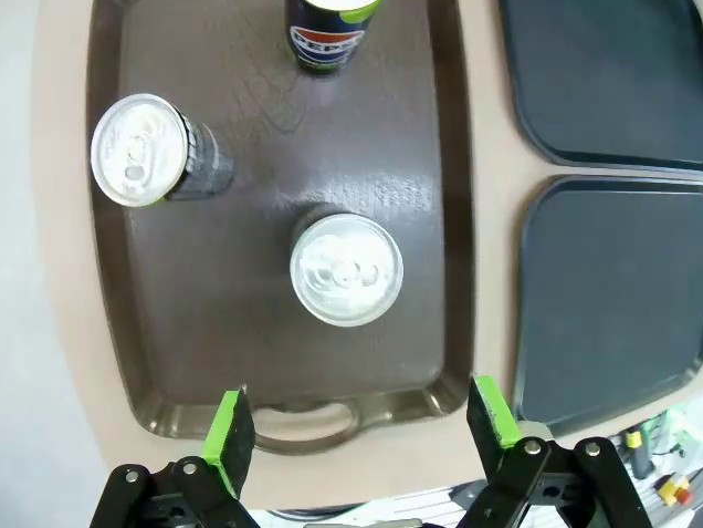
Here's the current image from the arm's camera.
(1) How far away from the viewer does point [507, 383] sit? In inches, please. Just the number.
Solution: 13.7
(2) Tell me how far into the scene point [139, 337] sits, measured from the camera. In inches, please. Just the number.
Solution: 11.7
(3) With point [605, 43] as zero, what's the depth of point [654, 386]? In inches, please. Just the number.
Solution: 3.3
